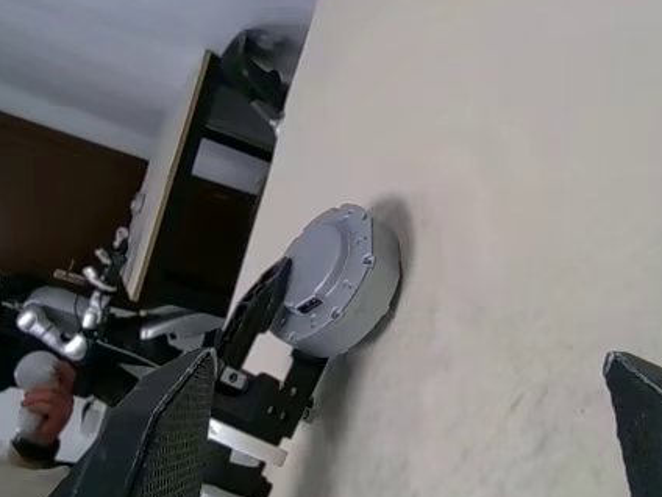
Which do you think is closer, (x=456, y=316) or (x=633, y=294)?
(x=633, y=294)

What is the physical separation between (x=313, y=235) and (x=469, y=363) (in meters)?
0.14

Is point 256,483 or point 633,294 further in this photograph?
point 256,483

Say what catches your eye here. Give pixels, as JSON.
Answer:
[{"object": "dark cabinet", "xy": [209, 172]}]

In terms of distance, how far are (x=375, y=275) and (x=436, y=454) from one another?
10.2 cm

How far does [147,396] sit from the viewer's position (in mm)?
83

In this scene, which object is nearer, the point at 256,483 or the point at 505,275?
the point at 505,275

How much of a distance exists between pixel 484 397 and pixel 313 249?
145 mm

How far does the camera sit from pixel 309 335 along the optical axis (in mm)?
339

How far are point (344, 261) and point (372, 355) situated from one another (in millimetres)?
54

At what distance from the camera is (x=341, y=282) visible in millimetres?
337

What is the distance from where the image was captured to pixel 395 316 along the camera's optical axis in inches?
12.90

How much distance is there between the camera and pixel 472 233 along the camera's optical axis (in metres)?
0.29

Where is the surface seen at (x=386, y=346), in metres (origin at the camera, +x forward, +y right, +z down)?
(0.327, 0.030, 0.052)

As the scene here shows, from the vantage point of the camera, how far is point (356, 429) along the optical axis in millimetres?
327

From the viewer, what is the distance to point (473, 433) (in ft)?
0.81

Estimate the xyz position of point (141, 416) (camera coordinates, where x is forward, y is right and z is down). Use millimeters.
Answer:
(78, -24, 21)

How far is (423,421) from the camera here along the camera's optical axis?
0.28 meters
